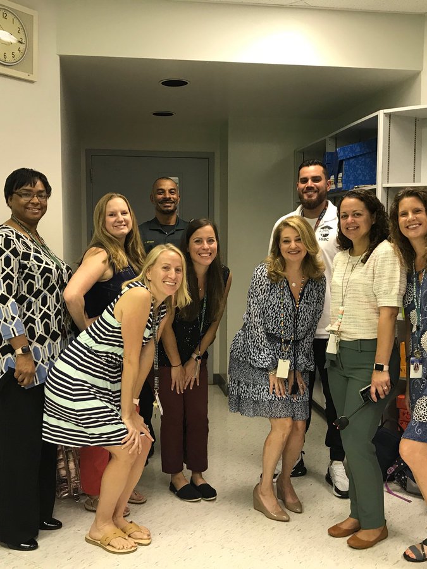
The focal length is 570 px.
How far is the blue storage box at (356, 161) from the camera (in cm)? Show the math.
Endpoints: (356, 142), (355, 187)
True size ~ 30.4 cm
Size in the image = sqrt((356 - 355)**2 + (187 - 142)**2) = 45 px
Distance from the camera = focal length * true size / size in the image = 570 * 30.4 / 45 = 385.1 cm
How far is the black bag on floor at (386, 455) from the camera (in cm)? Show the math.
Endpoints: (385, 422), (384, 481)
True size ~ 31.5 cm
Size in the image = sqrt((385 - 384)**2 + (481 - 422)**2) = 59 px
Distance from the camera = focal length * true size / size in the image = 570 * 31.5 / 59 = 304.3 cm
